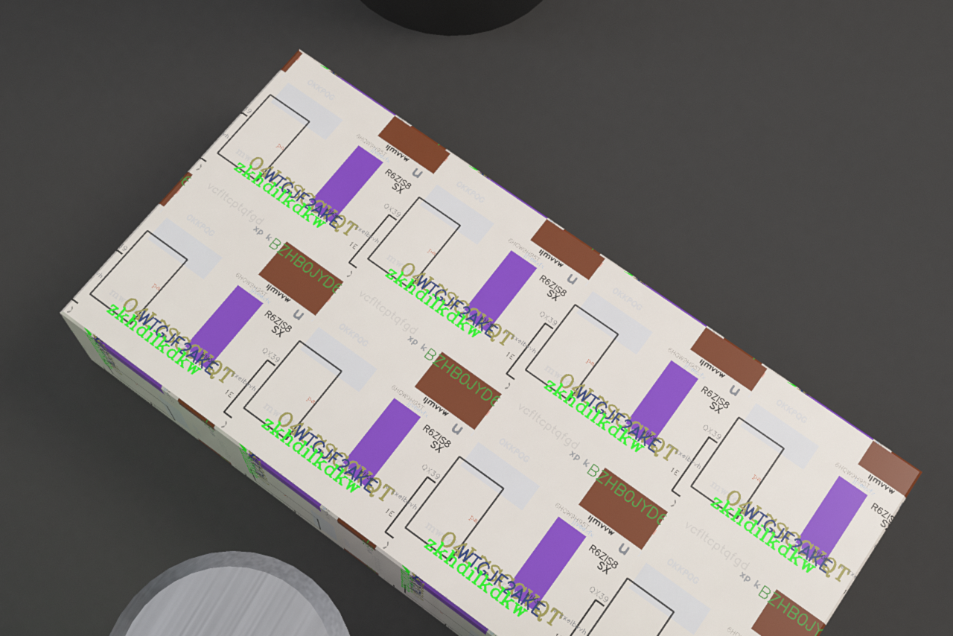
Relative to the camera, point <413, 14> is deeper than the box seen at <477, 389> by 8.2 centimetres.
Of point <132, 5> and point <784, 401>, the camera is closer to point <784, 401>.
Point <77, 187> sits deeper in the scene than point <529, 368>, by 6.2 centimetres.
